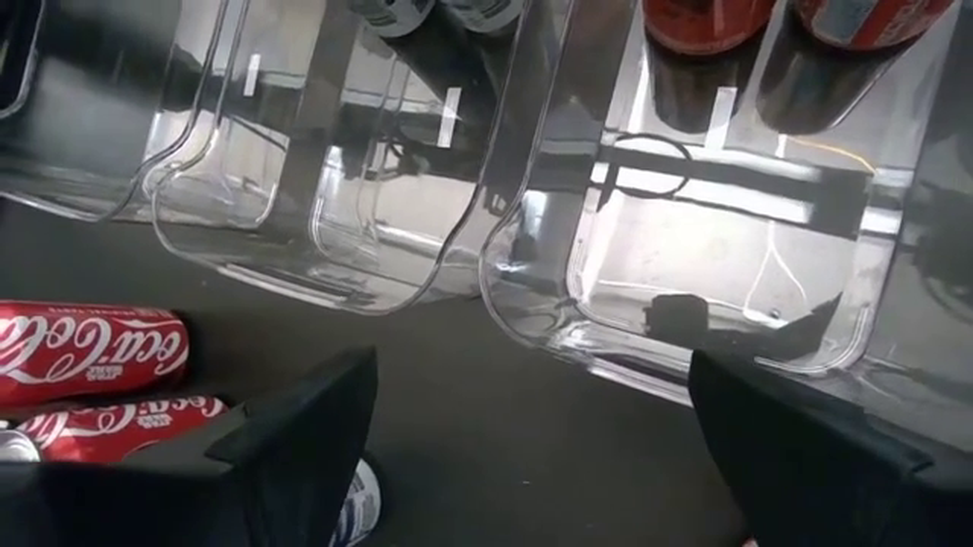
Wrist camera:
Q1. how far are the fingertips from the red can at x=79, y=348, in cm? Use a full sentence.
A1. The gap from the gripper tips to the red can at x=79, y=348 is around 32.8 cm.

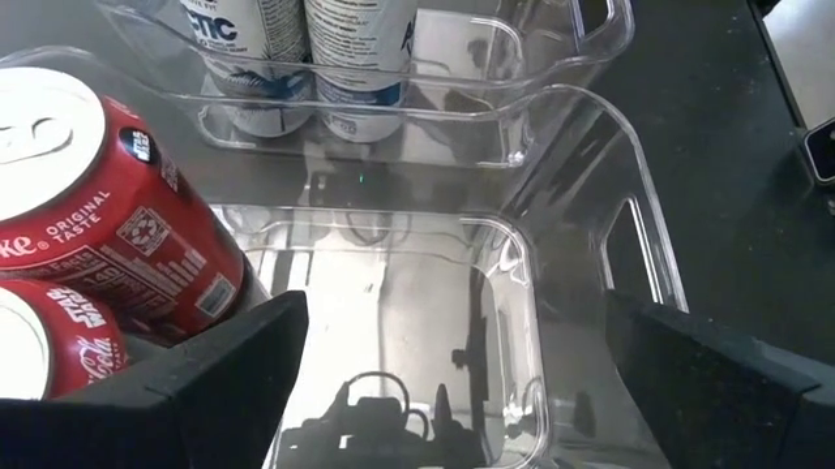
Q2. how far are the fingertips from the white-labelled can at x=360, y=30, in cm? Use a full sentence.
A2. The gap from the gripper tips to the white-labelled can at x=360, y=30 is around 15.1 cm.

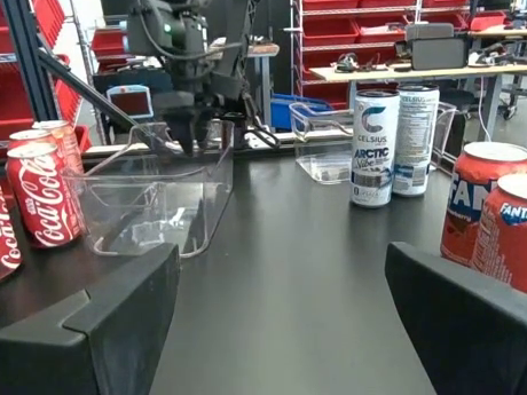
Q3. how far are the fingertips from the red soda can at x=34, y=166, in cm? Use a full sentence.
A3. The gap from the gripper tips to the red soda can at x=34, y=166 is around 41.0 cm.

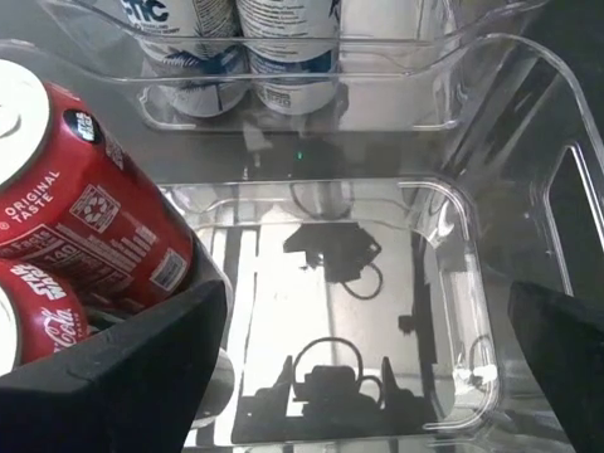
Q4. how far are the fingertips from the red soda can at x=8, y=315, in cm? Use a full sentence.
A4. The gap from the gripper tips to the red soda can at x=8, y=315 is around 9.3 cm.

